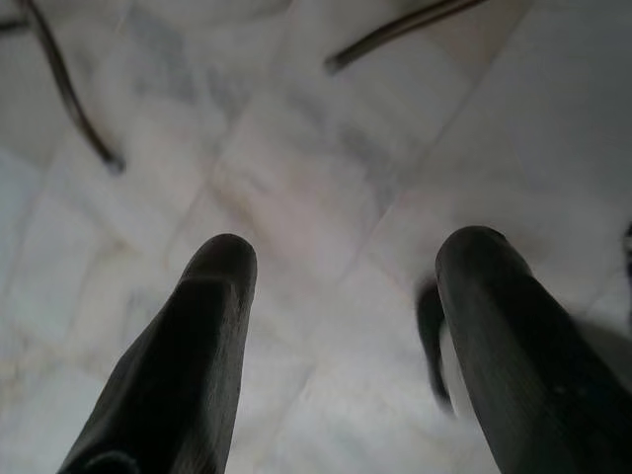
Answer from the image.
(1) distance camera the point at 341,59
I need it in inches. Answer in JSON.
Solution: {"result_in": 23.3}
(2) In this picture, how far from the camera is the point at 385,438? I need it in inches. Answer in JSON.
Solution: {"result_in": 24.8}
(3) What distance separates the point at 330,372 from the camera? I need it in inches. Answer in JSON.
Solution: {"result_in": 24.9}
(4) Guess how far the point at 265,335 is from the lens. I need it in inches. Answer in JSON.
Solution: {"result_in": 25.4}
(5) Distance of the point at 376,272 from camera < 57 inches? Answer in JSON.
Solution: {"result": true}
